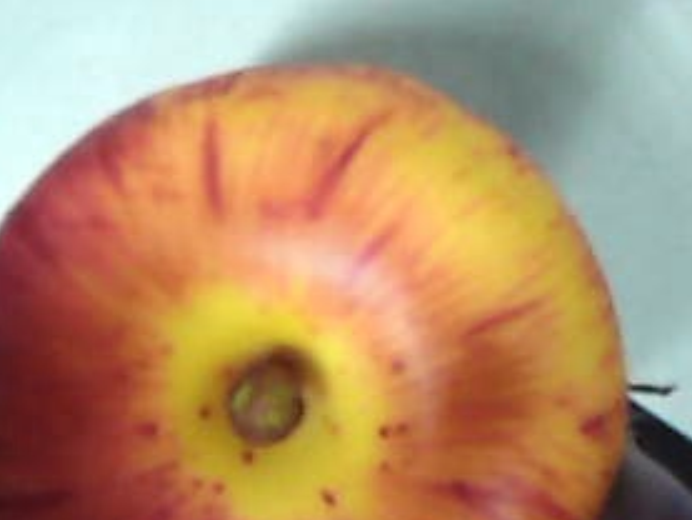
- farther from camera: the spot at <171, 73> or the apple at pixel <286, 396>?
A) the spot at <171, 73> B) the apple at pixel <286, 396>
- A
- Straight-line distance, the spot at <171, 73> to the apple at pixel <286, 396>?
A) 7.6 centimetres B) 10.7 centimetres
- A
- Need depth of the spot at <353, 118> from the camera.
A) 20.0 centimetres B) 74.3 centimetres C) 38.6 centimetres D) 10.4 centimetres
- D
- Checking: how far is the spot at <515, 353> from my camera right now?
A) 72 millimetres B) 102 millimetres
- B
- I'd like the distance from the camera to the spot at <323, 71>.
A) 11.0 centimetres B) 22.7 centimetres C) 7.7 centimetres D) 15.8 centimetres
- A
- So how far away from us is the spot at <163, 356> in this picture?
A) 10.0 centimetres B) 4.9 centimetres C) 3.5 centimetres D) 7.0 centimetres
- A
